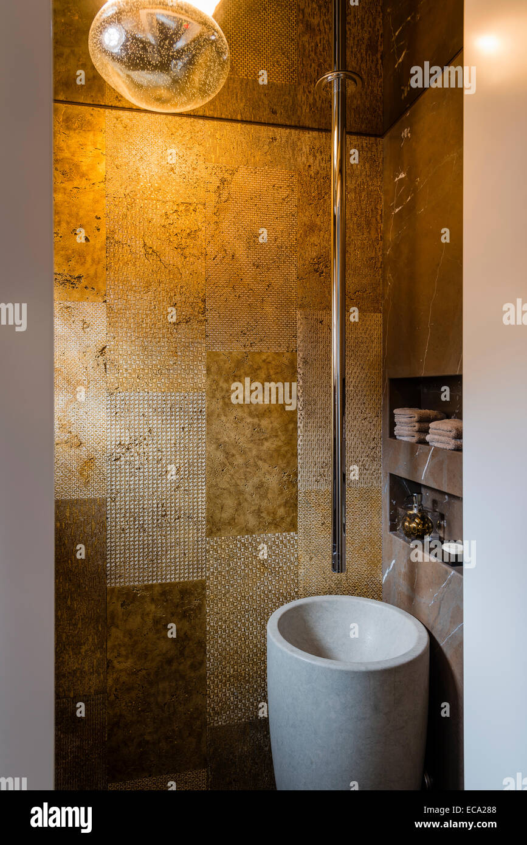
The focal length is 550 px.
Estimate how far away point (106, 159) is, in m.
1.887
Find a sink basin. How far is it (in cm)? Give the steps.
Pixel: (346, 693)
Edge pixels: (336, 596), (358, 788)
Size in pixels = √((358 − 336)² + (788 − 596)²) = 193 px
Physical size ≈ 55.0 cm
Depth = focal length × physical size / size in pixels = 550 × 55.0 / 193 = 156.7 cm
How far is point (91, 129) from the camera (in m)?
1.874
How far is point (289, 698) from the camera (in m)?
1.594
